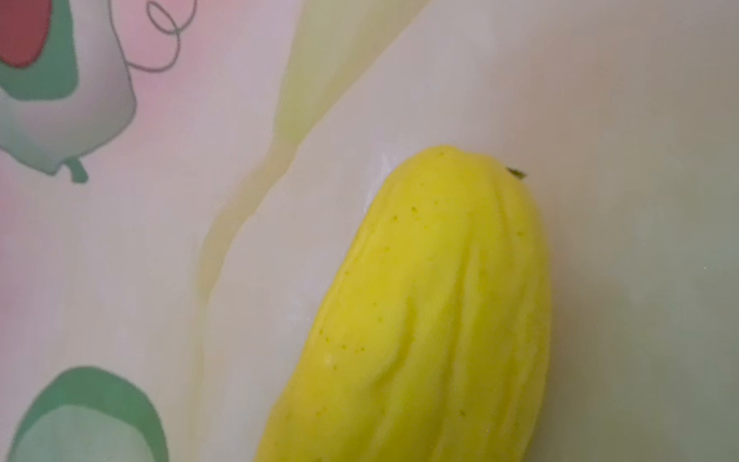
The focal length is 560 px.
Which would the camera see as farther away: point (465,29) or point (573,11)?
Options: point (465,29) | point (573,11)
point (465,29)
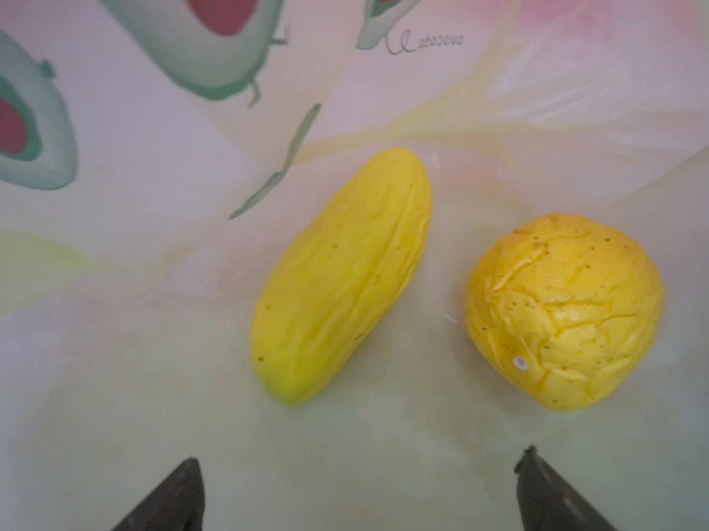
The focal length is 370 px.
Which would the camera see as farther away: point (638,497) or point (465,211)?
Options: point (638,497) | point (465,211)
point (465,211)
